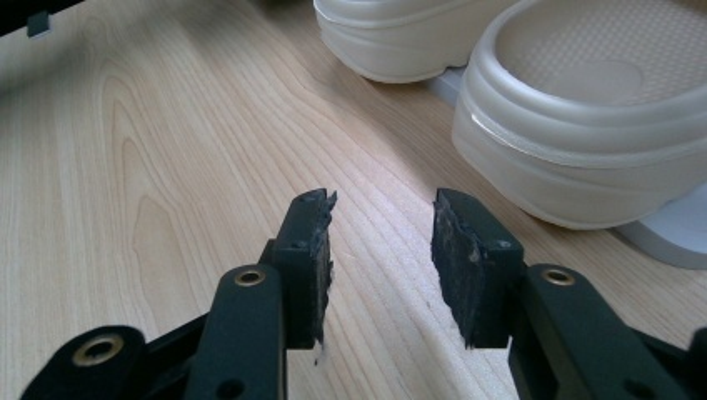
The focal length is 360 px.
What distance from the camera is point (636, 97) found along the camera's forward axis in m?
0.131

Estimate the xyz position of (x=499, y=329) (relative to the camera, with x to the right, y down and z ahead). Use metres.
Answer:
(0.032, 0.028, 0.078)

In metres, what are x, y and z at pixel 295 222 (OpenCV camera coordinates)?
(-0.013, 0.005, 0.085)

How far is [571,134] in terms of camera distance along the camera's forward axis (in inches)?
4.20

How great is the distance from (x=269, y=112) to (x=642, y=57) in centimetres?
18.9

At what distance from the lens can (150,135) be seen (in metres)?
0.238

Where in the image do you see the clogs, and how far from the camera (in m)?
(574, 125), 0.105 m

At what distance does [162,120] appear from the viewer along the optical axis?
0.804 ft

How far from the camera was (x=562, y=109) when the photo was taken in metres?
0.105

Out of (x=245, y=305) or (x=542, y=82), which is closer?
(x=245, y=305)

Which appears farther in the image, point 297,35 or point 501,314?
point 297,35

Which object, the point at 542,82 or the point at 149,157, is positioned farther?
the point at 149,157

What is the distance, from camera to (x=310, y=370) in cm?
14.0

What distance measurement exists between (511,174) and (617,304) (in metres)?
0.065

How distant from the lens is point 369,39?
180 millimetres

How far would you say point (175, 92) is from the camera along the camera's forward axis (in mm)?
261

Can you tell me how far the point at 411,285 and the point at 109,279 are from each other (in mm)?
150

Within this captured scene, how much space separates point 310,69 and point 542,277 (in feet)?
0.710
